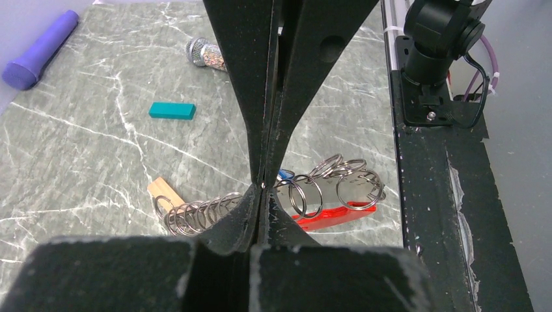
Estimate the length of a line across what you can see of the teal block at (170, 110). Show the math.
Physical size ≈ 8.1 cm
Endpoints: (149, 109), (195, 112)
Apparent size = sqrt((195 - 149)^2 + (112 - 109)^2) = 46 px
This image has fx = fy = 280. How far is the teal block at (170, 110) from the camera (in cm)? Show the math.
Distance from the camera = focal length * physical size / apparent size = 280 * 8.1 / 46 = 49.3 cm
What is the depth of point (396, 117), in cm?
42.8
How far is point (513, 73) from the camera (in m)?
0.447
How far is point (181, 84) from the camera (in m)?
0.517
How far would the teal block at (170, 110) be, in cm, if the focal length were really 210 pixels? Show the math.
Distance from the camera = focal length * physical size / apparent size = 210 * 8.1 / 46 = 37.0 cm
